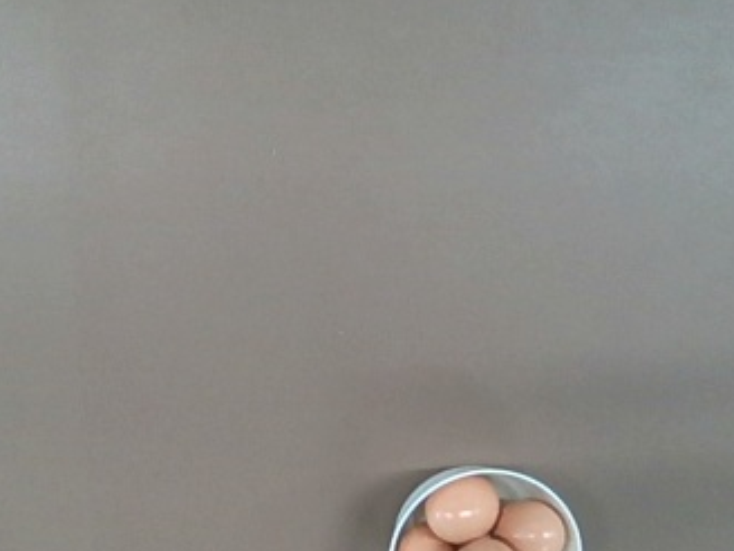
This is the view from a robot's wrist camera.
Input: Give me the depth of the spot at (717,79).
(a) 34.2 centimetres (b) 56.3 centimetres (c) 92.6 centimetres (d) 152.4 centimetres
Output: (b) 56.3 centimetres
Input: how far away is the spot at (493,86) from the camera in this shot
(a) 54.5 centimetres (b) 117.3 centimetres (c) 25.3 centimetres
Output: (a) 54.5 centimetres
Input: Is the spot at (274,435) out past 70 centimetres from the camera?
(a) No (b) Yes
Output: (a) No
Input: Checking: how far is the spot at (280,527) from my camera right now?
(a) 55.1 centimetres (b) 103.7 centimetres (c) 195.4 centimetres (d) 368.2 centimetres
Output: (a) 55.1 centimetres
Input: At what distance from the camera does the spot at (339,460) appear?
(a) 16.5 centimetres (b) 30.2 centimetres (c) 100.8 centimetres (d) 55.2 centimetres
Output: (d) 55.2 centimetres
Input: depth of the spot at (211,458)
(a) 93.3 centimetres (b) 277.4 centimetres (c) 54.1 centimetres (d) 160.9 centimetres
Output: (c) 54.1 centimetres
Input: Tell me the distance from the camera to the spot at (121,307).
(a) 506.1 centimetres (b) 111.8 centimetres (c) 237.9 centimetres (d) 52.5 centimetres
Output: (d) 52.5 centimetres
